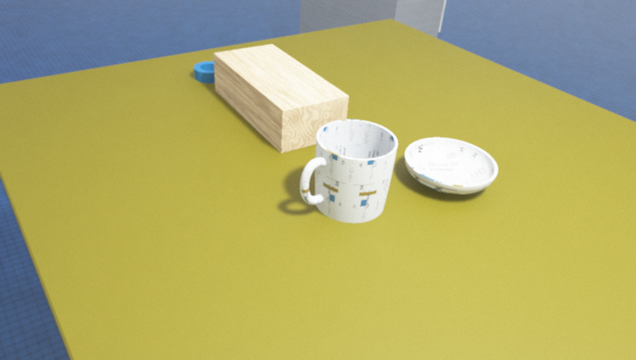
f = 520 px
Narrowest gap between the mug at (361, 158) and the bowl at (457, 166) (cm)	4.2
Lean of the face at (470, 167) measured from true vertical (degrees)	62
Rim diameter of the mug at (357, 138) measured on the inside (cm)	8.7
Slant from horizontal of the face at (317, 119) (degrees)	90
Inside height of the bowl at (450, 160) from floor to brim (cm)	2.6
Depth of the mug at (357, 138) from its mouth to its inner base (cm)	8.6
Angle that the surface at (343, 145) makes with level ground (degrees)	88
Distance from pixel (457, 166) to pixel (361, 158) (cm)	15.0
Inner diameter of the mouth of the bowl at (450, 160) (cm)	11.2
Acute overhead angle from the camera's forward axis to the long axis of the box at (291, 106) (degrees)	35
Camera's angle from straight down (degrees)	56
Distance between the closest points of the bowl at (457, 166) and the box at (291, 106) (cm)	10.6
